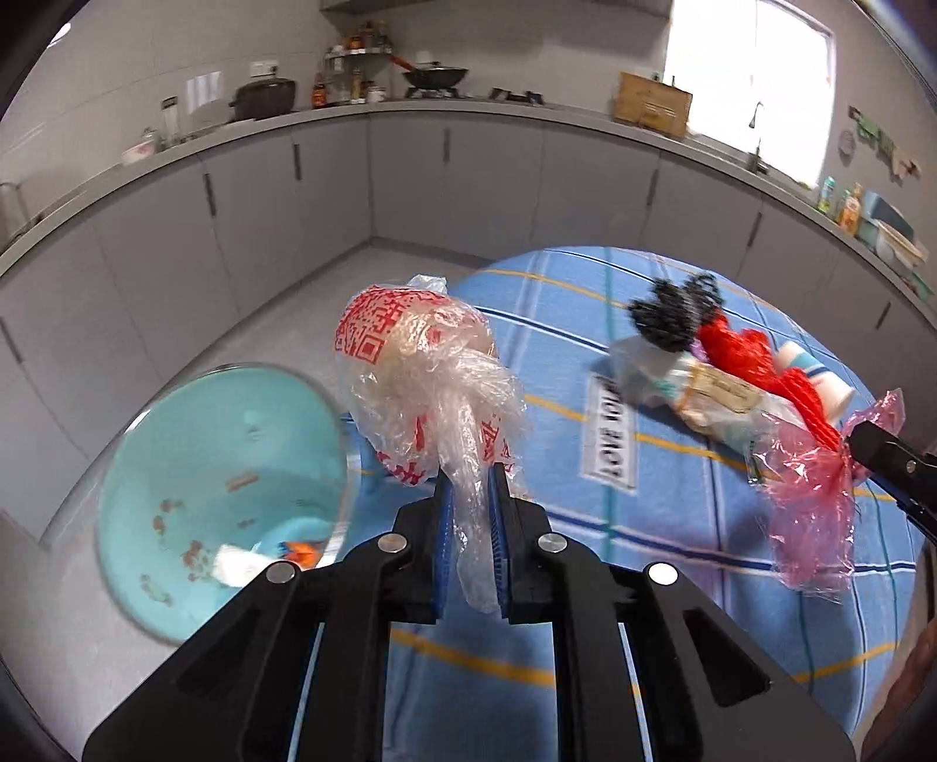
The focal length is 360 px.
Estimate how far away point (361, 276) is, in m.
1.551
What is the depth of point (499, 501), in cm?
9.6
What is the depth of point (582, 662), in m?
0.041
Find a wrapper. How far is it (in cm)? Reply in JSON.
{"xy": [434, 400], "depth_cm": 11.2}
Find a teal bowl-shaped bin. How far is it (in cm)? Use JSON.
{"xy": [239, 459], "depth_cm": 30.2}
